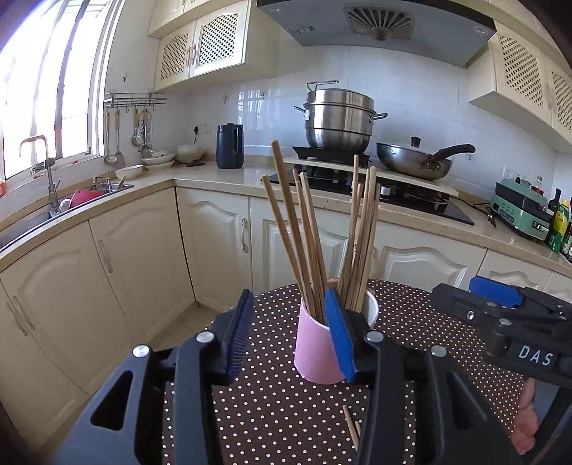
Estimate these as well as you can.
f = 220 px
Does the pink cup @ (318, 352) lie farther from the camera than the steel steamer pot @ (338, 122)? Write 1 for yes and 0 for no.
0
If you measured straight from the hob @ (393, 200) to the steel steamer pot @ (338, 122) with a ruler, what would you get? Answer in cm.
34.5 centimetres
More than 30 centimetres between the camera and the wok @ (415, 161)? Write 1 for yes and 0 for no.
1
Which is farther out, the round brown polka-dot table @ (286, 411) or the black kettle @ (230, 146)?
the black kettle
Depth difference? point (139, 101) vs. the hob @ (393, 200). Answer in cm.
29.7 centimetres
